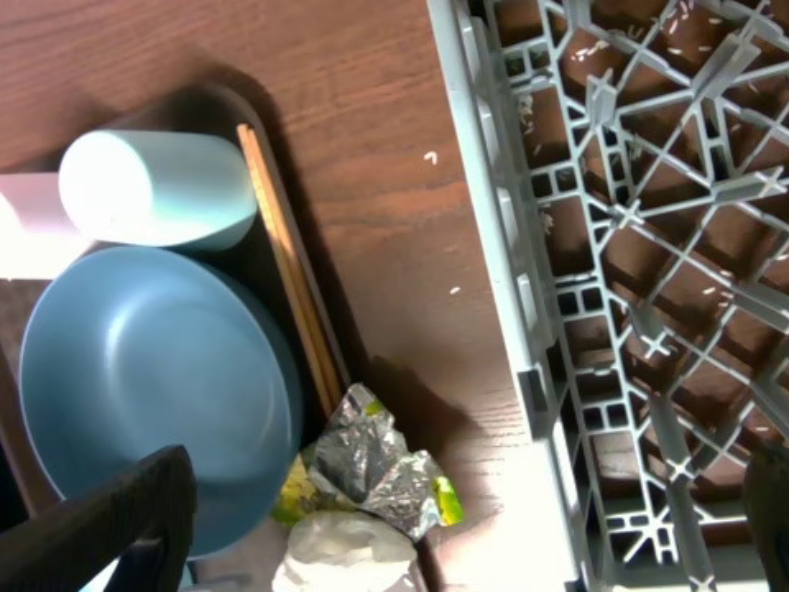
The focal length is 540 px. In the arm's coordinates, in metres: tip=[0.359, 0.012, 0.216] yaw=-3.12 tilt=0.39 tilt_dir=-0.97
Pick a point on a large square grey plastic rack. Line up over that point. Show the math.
Large square grey plastic rack: at (742, 247)
Spot straight below the gripper: (549, 335)
Error right in the picture ~ 0.097 m
Error up in the picture ~ 0.041 m
Picture right, in the arm's axes = (cos(yaw), sin(yaw)) = (cos(-3.12), sin(-3.12)) = (-1.000, -0.022)
Picture up, in the arm's axes = (-sin(yaw), cos(yaw)) = (0.022, -1.000)
Move = error right * picture right + error up * picture up = 0.097 * (-1.000, -0.022) + 0.041 * (0.022, -1.000) = (-0.096, -0.043) m
Goal = tip + move = (0.359, 0.012) + (-0.096, -0.043) = (0.263, -0.031) m
Length of the move = sqrt((-0.096)**2 + (-0.043)**2) = 0.105 m
Lined up before moving (within 0.02 m)? 0.105 >= 0.02, so no
